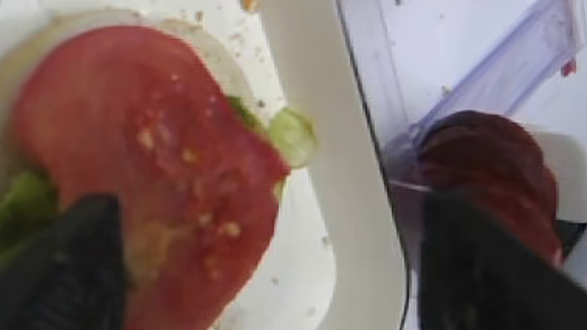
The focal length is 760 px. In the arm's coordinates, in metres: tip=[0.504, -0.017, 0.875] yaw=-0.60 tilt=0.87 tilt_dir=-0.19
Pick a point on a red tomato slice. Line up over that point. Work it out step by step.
Red tomato slice: pixel (144, 157)
Going straight down, the gripper lands at: (87, 199)
Error right in the picture ≈ 0.014 m
Error up in the picture ≈ 0.007 m
Picture right, in the arm's axes = (cos(yaw), sin(yaw)) = (cos(-0.60), sin(-0.60)) = (0.825, -0.565)
Picture up, in the arm's axes = (-sin(yaw), cos(yaw)) = (0.565, 0.825)
Move = error right * picture right + error up * picture up = 0.014 * (0.825, -0.565) + 0.007 * (0.565, 0.825) = (0.016, -0.002) m
Target = tip + move = (0.504, -0.017) + (0.016, -0.002) = (0.520, -0.019) m
Length of the move = sqrt(0.016^2 + (-0.002)^2) = 0.016 m
Already lined up (within 0.02 m)? 0.016 < 0.02, so yes
